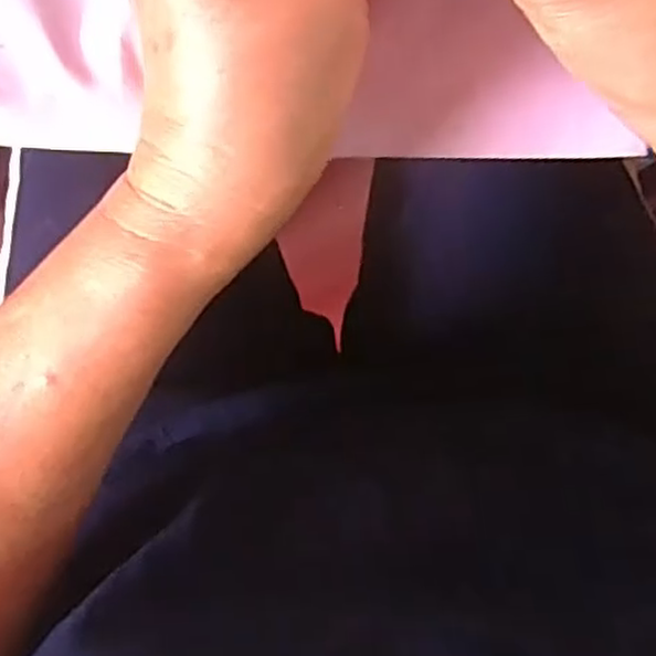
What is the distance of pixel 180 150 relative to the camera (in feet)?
0.644

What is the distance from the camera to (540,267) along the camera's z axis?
17.39 inches

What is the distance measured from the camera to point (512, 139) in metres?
0.256

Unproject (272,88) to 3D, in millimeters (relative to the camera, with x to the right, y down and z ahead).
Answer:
(-13, -58, 184)

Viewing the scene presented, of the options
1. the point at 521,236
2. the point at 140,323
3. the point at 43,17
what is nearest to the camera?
the point at 140,323

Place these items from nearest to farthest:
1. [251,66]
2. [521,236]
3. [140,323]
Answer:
[251,66] < [140,323] < [521,236]

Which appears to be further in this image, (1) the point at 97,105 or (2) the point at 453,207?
(2) the point at 453,207

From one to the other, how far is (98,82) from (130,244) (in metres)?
0.074

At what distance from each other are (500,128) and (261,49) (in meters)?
0.104

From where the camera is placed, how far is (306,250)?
0.959 meters

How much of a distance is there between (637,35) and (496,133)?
82 millimetres

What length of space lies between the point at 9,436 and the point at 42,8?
5.39 inches

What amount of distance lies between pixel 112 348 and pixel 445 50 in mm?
140

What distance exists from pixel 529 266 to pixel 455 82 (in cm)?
21.1

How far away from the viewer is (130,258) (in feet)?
0.666

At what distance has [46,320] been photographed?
0.212 metres

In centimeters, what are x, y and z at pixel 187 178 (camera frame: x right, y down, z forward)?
(-3.7, -3.9, 19.8)

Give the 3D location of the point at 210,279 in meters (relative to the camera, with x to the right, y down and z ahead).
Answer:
(-0.032, -0.013, 0.210)

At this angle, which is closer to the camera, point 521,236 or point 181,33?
point 181,33

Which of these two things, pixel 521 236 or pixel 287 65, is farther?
pixel 521 236

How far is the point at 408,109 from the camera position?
253mm

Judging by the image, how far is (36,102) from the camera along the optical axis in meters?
0.241

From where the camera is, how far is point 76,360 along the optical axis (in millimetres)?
211
